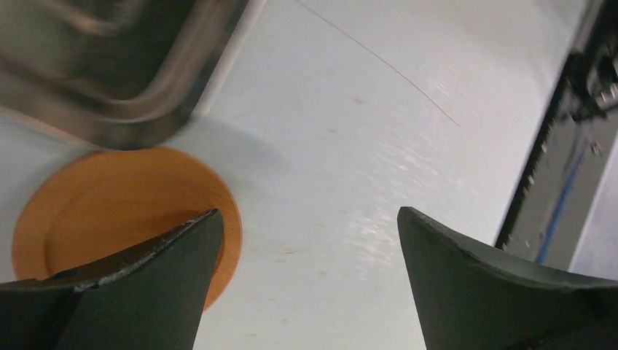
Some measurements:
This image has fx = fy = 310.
From the end effector fingertips to the smooth orange coaster at (109, 212) it is 8.7 cm.
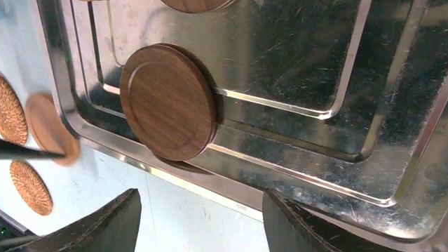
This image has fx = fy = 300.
From the end effector fingertips to the smooth orange coaster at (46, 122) it is 27.2 cm.
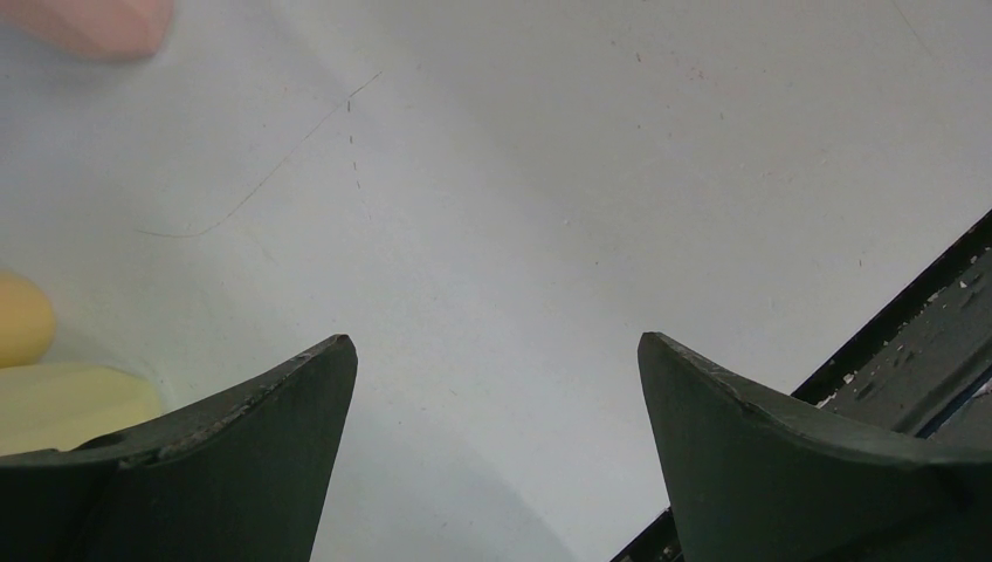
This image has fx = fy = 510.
From the end effector fingertips to the yellow cup at (47, 392) it is 20.2 cm.
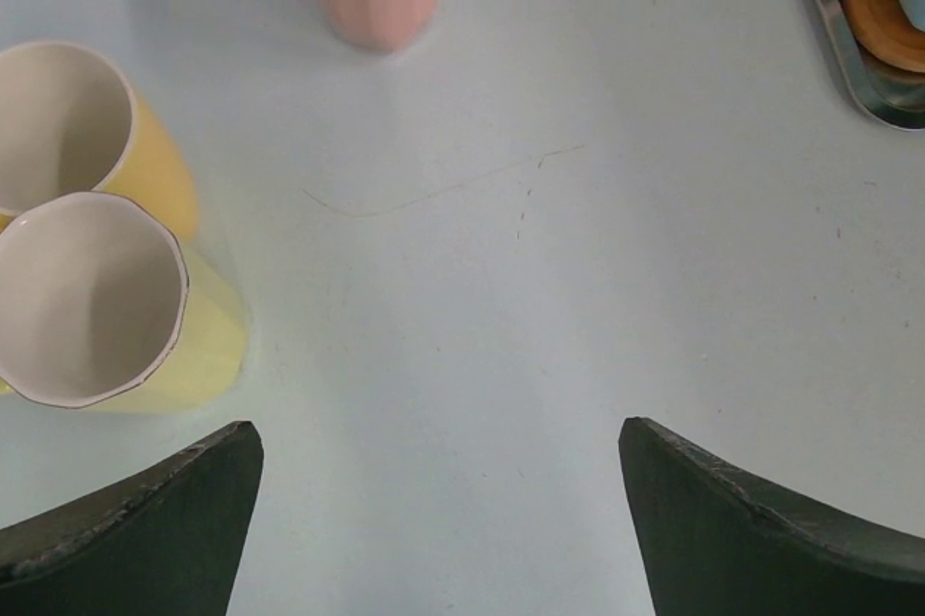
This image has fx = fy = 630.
From the end effector fingertips to the steel tray at (881, 103) it is 37.4 cm.
